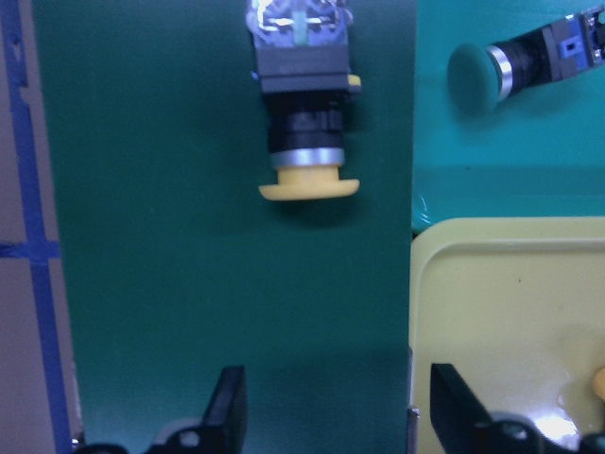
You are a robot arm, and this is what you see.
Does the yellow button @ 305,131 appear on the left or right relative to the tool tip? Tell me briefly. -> Confirmed: left.
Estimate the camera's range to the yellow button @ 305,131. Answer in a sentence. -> It's roughly 16.0 centimeters from the lens.
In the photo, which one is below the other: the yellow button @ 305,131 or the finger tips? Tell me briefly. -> The finger tips appear below the yellow button @ 305,131 in the photo.
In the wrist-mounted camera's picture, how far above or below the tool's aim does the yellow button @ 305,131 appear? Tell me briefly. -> 9.2 centimeters up.
